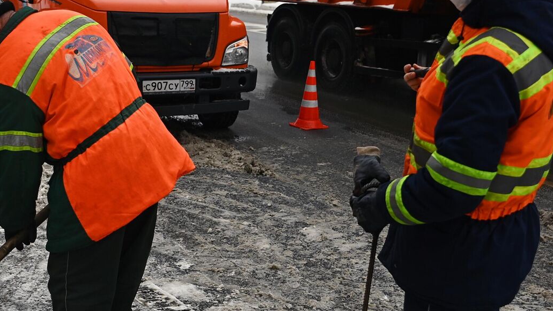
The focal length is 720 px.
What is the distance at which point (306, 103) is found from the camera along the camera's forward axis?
822 cm

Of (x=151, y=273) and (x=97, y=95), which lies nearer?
(x=97, y=95)

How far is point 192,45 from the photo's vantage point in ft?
23.2

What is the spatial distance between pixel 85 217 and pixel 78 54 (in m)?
0.60

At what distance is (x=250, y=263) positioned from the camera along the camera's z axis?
4.39 m

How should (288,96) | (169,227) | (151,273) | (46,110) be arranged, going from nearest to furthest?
1. (46,110)
2. (151,273)
3. (169,227)
4. (288,96)

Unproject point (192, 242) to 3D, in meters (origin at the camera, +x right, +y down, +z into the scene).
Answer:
(-0.55, 0.57, 4.70)

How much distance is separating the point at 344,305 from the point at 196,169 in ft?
9.57

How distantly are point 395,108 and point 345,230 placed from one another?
4.93 meters

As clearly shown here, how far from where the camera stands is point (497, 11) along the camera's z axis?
2.01 meters

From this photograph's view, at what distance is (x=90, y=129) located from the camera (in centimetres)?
260

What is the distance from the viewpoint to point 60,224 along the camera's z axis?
8.75ft

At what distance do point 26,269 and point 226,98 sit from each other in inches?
151

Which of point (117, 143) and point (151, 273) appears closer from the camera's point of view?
point (117, 143)

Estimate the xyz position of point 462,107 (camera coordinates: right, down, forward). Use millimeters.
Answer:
(501, -130, 1922)

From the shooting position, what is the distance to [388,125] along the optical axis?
8515mm

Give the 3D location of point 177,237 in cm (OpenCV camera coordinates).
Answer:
(-66, 54, 479)

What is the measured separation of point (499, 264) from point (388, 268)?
13.9 inches

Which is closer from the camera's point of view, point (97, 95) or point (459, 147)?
point (459, 147)

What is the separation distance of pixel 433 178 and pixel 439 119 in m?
0.18

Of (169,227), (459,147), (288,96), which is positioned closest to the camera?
(459,147)

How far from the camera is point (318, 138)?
7.78 m

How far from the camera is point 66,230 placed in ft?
8.74
